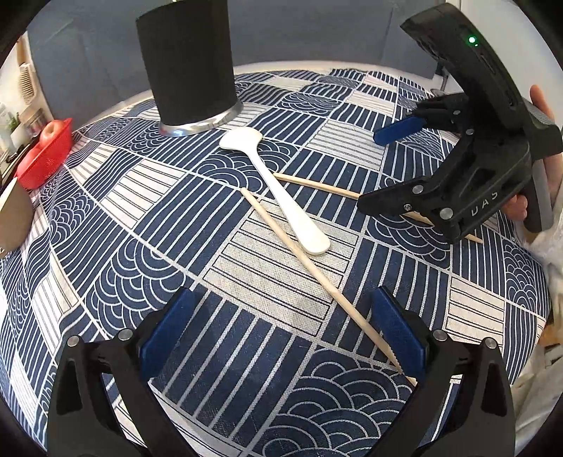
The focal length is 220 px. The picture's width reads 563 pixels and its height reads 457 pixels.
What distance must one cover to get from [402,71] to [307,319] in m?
0.71

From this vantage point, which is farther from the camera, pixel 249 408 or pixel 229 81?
pixel 229 81

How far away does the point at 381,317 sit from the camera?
95 mm

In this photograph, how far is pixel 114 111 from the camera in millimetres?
361

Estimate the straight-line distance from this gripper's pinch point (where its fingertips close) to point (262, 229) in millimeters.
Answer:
38

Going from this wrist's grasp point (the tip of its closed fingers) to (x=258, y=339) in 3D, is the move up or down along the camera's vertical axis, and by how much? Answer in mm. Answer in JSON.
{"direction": "down", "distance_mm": 22}

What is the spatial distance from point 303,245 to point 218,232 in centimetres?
5.7

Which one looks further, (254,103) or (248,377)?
(254,103)

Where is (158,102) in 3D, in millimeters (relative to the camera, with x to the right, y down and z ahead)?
(-144, -150, 194)

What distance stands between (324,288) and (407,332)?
0.05 meters

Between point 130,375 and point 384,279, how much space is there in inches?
5.30

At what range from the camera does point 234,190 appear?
0.16 m

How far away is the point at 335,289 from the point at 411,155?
6.99 inches

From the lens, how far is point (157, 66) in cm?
15.0

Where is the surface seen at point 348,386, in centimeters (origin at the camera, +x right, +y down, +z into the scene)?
(3.4, 8.1, 8.5)

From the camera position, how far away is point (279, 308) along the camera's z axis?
111mm

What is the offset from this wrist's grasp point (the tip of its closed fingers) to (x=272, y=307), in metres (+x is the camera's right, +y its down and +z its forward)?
(-0.004, 0.008, -0.019)

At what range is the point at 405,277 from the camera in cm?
11.9

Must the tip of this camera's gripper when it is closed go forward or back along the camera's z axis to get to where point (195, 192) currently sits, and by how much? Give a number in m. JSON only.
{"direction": "forward", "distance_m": 0.031}

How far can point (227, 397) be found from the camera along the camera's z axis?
8.3 centimetres

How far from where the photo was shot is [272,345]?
0.327 ft

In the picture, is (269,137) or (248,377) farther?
(269,137)

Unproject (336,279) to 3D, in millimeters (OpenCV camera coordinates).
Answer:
(32, 29, 120)

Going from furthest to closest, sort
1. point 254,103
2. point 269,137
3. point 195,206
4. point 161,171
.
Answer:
1. point 254,103
2. point 269,137
3. point 161,171
4. point 195,206

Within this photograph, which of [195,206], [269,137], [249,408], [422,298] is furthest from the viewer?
[269,137]

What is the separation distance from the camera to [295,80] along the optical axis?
1.057 ft

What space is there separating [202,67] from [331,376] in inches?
10.79
